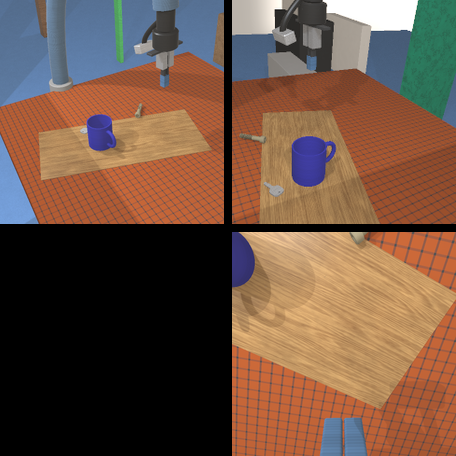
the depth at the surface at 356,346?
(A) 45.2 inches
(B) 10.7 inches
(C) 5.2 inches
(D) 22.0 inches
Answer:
B
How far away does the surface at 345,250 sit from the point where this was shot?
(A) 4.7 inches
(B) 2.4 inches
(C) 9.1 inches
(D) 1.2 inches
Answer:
C
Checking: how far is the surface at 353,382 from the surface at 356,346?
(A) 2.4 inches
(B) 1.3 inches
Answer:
A
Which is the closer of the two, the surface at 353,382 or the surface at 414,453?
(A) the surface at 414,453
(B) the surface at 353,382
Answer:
B
